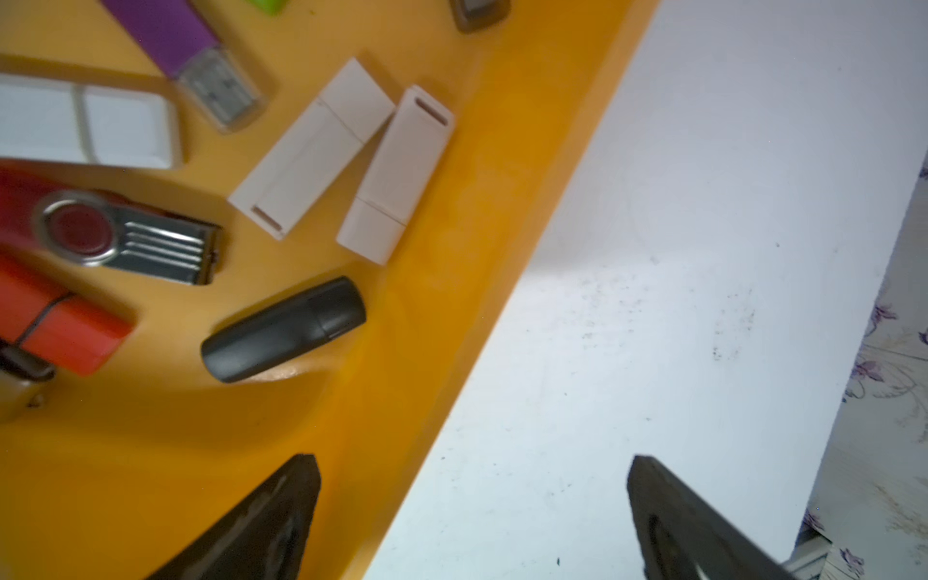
I need to know whether the black capped drive at (283, 328) is less than 17 cm from the hand's fingertips. Yes or no?
=> yes
I need to know whether the red swivel drive at (125, 239) is less than 5 cm from the hand's fingertips. Yes or no?
=> no
